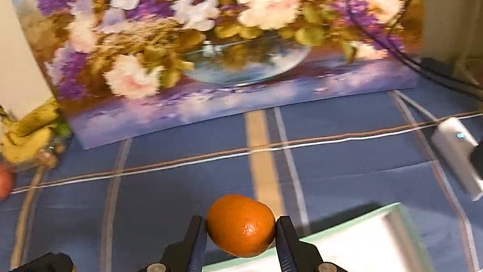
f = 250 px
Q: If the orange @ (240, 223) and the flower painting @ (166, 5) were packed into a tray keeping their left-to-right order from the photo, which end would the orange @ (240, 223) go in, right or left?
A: Right
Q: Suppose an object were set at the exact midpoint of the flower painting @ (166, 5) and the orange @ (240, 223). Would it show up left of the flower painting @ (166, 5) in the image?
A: No
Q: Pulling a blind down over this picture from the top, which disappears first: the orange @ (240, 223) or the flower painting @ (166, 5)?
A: The flower painting
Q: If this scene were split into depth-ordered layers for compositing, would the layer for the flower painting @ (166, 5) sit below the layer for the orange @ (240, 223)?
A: Yes
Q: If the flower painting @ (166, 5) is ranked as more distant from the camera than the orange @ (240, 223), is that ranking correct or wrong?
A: Correct
